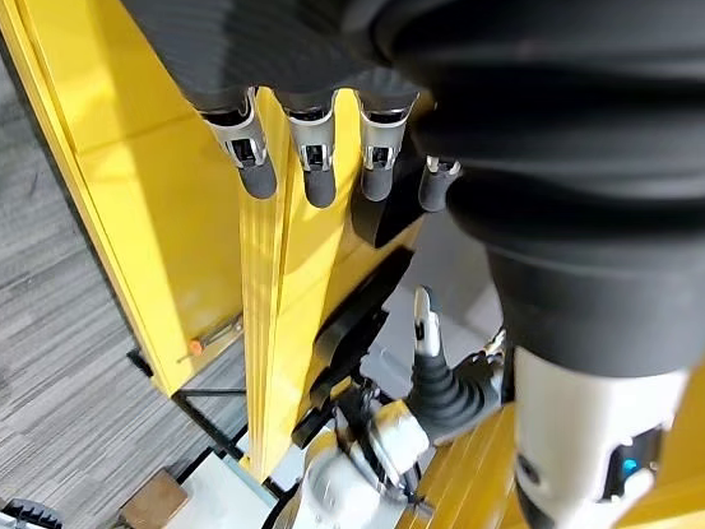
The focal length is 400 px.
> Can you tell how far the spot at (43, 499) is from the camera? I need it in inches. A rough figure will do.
47 inches.
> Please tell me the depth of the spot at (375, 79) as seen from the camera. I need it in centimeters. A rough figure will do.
9 centimeters.
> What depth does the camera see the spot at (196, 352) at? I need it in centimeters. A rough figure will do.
100 centimeters.
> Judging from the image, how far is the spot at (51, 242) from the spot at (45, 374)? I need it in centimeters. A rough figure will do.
38 centimeters.
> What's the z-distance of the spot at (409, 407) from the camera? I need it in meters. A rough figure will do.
0.29 meters.
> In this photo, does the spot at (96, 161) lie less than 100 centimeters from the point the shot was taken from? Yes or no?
Yes.
